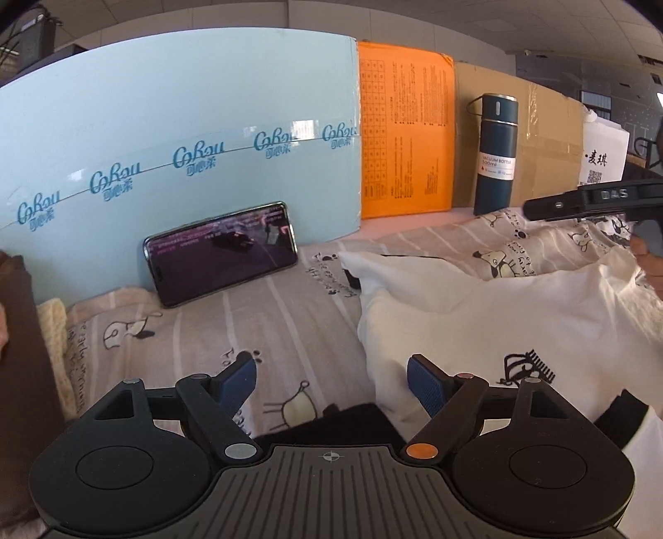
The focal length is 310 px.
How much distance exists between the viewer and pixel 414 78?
389mm

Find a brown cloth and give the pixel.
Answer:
(21, 373)

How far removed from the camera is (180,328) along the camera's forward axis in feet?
0.770

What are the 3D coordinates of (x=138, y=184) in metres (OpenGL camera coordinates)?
(-0.181, 0.094, -0.237)

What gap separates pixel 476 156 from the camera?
1.582 ft

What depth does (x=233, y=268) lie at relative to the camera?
0.308 metres

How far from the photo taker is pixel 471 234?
15.40 inches

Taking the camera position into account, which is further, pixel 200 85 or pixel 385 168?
pixel 385 168

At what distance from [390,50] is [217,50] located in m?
0.269

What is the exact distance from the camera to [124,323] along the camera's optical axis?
22.7 centimetres

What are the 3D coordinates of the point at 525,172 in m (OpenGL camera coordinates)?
(0.403, 0.236, -0.524)

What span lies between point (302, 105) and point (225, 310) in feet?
0.768

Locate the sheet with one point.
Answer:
[265,332]

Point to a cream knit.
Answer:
[54, 332]

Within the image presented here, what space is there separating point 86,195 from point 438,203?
19.93 inches

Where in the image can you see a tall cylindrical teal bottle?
(495, 154)

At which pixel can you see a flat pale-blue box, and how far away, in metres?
(178, 125), 0.237 metres

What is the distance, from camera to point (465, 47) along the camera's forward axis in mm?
3655

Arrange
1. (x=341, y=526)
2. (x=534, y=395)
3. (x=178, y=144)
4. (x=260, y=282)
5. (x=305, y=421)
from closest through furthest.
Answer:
(x=341, y=526) → (x=534, y=395) → (x=305, y=421) → (x=178, y=144) → (x=260, y=282)

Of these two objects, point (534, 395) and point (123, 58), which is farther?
point (123, 58)

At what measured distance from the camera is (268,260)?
328mm

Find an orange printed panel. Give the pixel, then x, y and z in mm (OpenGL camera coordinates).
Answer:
(404, 137), at (112, 230, -434)

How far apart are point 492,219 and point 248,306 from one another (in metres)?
0.369
